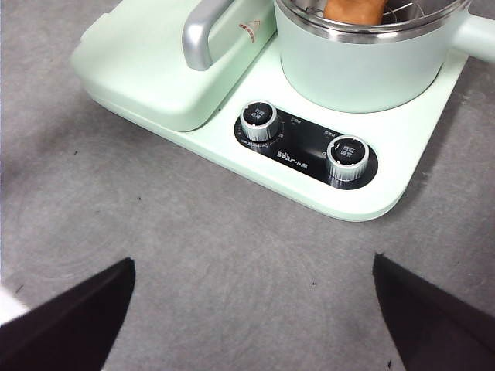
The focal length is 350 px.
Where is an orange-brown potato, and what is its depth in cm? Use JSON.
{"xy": [358, 11], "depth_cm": 27.7}
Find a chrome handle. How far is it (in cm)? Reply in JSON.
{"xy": [199, 22], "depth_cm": 29.8}
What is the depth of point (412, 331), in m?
0.10
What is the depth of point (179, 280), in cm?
32.7
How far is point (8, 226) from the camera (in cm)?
38.2
